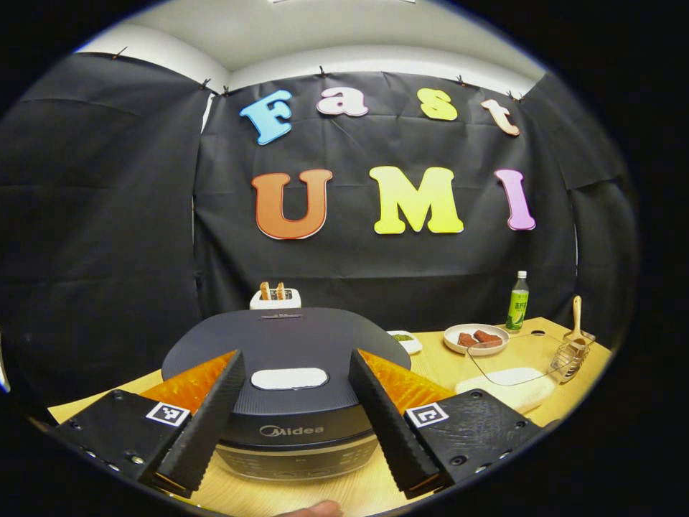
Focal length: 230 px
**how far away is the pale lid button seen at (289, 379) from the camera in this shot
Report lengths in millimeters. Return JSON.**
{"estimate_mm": 134}

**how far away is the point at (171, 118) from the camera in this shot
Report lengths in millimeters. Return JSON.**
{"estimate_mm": 620}

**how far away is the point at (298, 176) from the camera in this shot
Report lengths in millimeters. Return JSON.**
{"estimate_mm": 866}

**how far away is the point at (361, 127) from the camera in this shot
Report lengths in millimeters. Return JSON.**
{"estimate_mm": 854}

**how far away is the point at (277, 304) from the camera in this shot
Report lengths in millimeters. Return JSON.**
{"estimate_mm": 505}

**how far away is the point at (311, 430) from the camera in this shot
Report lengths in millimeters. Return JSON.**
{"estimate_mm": 106}

